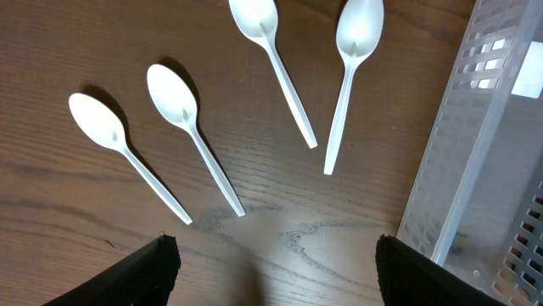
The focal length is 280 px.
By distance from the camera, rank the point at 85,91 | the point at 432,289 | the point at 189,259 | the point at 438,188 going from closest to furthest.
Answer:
the point at 432,289
the point at 438,188
the point at 85,91
the point at 189,259

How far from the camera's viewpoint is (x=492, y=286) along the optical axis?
0.283 meters

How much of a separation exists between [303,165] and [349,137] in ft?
0.170

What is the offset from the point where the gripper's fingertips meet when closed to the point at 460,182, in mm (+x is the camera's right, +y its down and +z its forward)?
(125, -15, 86)

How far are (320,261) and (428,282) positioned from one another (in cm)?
24.5

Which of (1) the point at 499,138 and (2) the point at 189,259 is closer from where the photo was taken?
(1) the point at 499,138

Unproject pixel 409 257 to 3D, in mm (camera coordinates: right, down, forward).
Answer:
(38, 29, 76)

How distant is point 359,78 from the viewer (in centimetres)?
25.3

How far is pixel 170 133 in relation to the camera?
0.276 meters

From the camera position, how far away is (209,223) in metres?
0.295

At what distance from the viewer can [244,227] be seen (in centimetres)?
29.3

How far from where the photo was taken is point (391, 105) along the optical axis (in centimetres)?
25.6

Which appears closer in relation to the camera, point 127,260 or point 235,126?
point 127,260

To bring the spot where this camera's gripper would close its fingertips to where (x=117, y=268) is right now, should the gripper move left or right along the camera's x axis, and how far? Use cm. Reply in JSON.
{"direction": "left", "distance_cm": 3.9}

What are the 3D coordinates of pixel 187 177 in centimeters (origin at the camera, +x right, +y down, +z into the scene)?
(-8.9, 2.4, 28.5)

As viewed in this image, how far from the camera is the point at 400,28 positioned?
241 mm

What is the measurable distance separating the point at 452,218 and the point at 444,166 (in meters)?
0.060

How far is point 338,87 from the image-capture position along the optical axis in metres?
0.256

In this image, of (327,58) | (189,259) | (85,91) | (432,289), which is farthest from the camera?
(189,259)

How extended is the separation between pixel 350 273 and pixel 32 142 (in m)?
0.367

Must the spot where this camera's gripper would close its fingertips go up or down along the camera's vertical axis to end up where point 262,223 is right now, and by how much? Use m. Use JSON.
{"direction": "down", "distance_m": 0.040}

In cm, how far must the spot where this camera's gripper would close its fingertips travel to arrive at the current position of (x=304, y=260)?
21.9

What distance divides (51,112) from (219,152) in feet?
0.588

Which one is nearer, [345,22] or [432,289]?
[432,289]

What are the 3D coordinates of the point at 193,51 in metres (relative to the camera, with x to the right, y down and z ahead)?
(-0.075, -0.096, 0.258)

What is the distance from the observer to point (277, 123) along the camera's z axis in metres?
0.267

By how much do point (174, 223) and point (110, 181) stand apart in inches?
3.18
